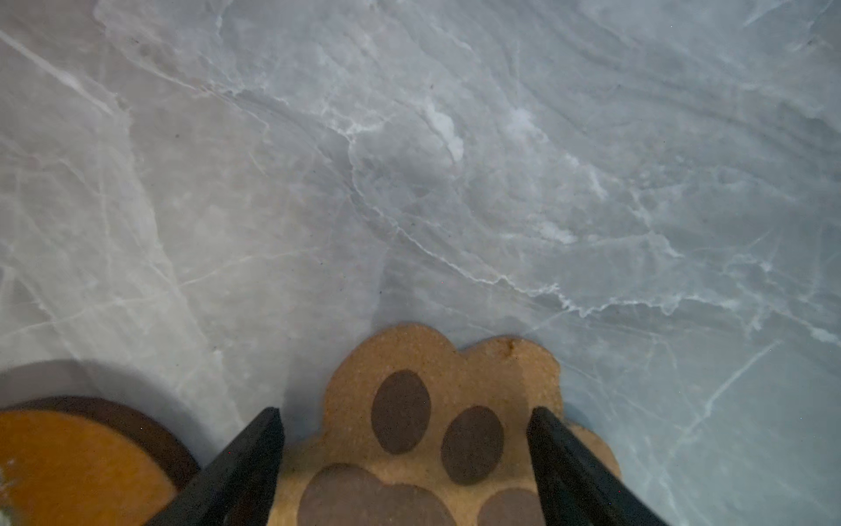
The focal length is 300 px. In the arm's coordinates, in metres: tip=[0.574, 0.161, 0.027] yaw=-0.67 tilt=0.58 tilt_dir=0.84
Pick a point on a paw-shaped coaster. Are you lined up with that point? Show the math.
Paw-shaped coaster: at (423, 437)
Going straight down, the gripper lands at: (406, 416)
Error right in the image: about 0.006 m
Error up in the image: about -0.007 m
Image right, in the arm's axes = (cos(yaw), sin(yaw)) = (cos(-0.67), sin(-0.67)) = (0.784, -0.621)
Image up, in the arm's axes = (-sin(yaw), cos(yaw)) = (0.621, 0.784)
Move = error right * image right + error up * image up = 0.006 * (0.784, -0.621) + (-0.007) * (0.621, 0.784) = (0.000, -0.009) m
Target = tip + move = (0.574, 0.161) + (0.000, -0.009) = (0.574, 0.152) m
Length of the move = sqrt(0.000^2 + (-0.009)^2) = 0.009 m
Lined up (within 0.02 m)? 0.009 < 0.02, so yes
